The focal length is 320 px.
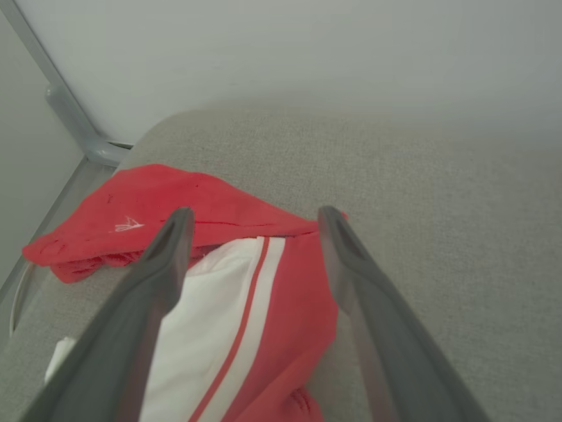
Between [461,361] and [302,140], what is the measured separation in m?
0.240

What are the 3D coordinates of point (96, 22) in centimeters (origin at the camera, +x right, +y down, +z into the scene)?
(-30.9, -31.5, 48.5)

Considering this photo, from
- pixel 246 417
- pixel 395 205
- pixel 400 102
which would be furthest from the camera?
pixel 400 102

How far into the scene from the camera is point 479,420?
0.052 metres

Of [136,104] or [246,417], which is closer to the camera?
[246,417]

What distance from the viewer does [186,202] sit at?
8.73 inches

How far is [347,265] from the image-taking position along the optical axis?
3.23 inches

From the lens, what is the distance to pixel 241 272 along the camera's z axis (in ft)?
0.652

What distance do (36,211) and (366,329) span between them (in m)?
0.738

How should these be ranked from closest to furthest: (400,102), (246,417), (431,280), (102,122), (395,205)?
(246,417) < (431,280) < (395,205) < (400,102) < (102,122)

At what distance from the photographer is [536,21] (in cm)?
33.2

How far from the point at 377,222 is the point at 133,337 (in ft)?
0.781

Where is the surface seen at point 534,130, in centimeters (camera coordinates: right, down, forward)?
(35.9, -11.4, 44.3)

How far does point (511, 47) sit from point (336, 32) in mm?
210

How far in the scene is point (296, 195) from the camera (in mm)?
294

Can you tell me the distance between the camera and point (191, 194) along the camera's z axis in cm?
22.4

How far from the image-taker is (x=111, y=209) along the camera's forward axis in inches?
9.01

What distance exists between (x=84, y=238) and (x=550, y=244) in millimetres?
364

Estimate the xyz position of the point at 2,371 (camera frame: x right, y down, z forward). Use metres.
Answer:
(-0.208, 0.121, 0.220)

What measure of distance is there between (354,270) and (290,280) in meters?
0.133

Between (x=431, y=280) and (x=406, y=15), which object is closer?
(x=431, y=280)

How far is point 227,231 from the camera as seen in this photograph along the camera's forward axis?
0.209 meters

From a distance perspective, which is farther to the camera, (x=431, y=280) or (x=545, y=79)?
(x=545, y=79)
